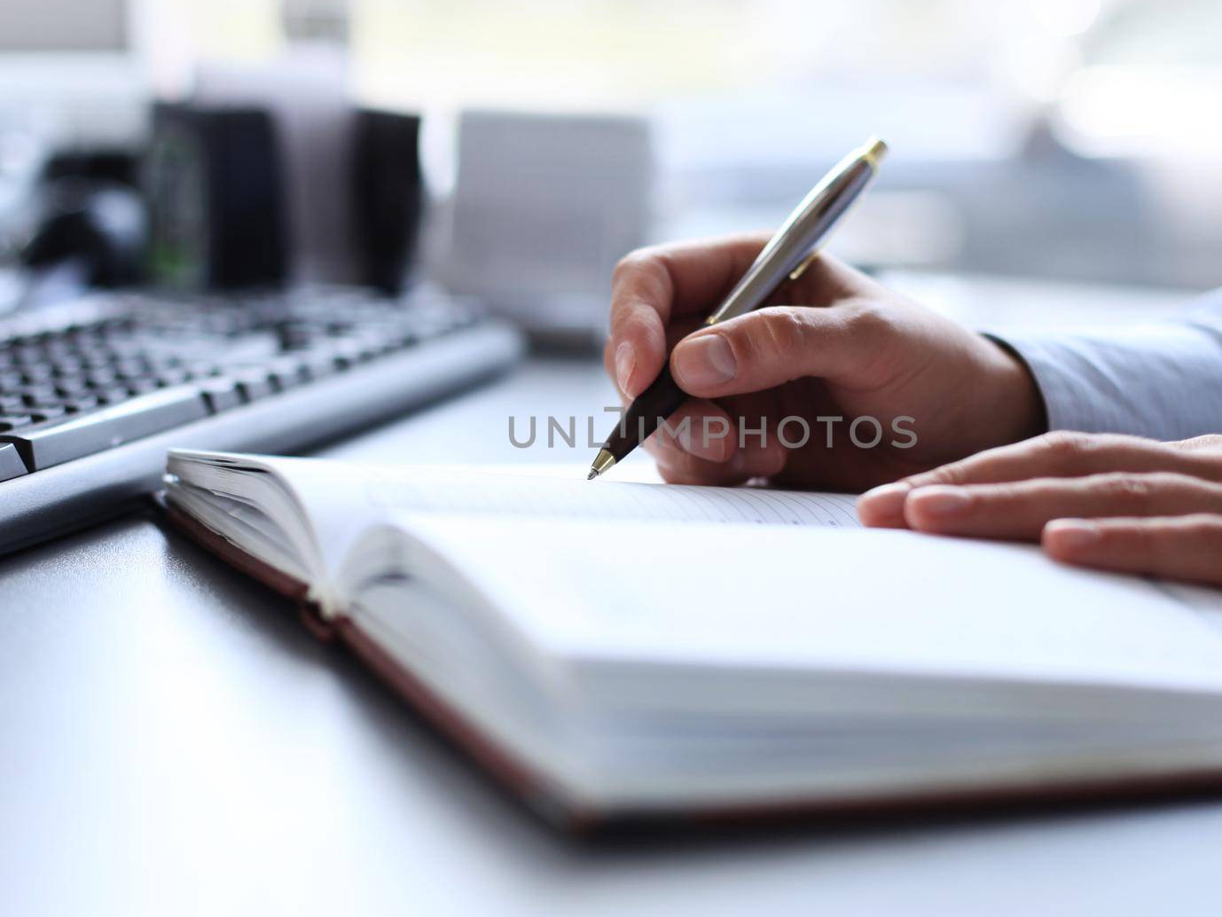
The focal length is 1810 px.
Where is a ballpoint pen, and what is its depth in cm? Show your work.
Pixel: (754, 290)
Edge pixels: (589, 477), (881, 142)
Size in pixels = sqrt((881 - 589)**2 + (477 - 142)**2) = 444 px
Actual size ~ 12.5 cm
Distance = focal length * actual size / size in pixels = 1810 * 12.5 / 444 = 51.0 cm
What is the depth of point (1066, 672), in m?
0.34
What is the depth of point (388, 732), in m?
0.35
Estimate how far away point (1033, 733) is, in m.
0.34
